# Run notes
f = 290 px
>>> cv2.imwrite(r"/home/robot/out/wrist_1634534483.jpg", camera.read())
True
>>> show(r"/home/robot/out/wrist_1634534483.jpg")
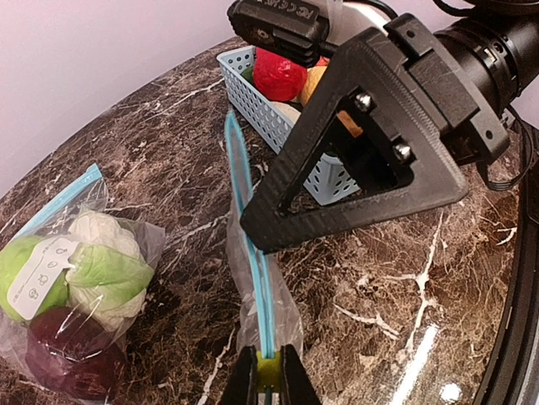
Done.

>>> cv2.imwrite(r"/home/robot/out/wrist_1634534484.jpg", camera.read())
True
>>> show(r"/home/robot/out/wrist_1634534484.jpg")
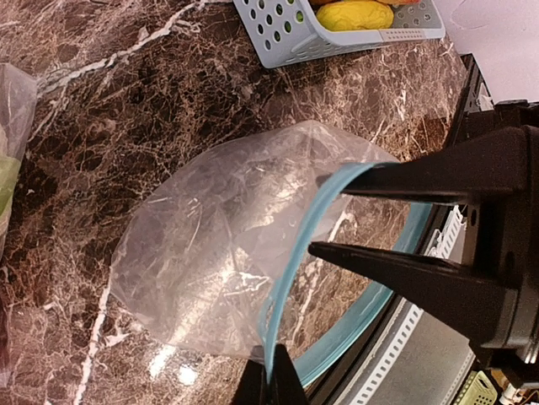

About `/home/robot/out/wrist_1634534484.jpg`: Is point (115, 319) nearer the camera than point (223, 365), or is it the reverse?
Point (115, 319) is closest.

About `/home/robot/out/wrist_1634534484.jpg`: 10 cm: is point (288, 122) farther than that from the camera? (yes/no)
yes

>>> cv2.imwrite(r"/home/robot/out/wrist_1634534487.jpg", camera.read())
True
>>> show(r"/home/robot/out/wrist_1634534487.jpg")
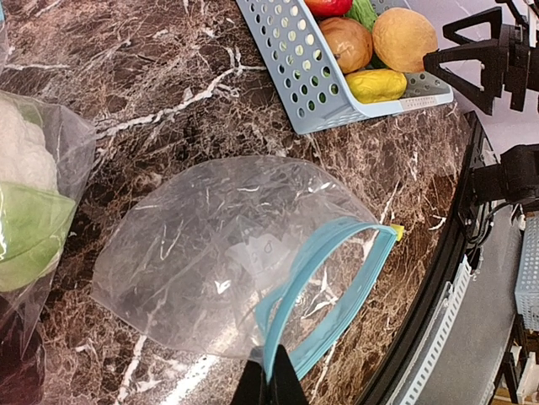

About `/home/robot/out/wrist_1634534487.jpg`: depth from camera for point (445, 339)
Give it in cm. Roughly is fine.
34 cm, roughly.

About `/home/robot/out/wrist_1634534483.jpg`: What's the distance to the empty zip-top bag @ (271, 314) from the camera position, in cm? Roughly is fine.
About 10 cm.

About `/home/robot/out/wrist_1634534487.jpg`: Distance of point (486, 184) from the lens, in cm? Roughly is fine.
Somewhere near 38 cm.

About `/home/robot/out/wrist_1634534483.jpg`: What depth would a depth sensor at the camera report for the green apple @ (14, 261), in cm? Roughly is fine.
Close to 17 cm.

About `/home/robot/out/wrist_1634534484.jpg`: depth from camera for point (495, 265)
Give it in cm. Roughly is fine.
8 cm, roughly.

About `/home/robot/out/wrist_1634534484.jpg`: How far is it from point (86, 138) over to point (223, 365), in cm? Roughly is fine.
I get 21 cm.

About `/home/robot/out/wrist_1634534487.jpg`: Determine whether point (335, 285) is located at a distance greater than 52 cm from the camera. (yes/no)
no

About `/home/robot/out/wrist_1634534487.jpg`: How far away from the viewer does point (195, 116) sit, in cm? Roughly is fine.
It's about 22 cm away.

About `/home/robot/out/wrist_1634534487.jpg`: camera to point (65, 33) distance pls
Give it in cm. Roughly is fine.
That's 18 cm.

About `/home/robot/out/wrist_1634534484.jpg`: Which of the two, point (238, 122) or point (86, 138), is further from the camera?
Point (238, 122) is further away.

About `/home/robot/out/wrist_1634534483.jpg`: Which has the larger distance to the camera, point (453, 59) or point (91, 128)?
Point (91, 128) is the farther one.

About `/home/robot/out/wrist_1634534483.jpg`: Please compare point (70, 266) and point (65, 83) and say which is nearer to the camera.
Point (70, 266) is nearer.

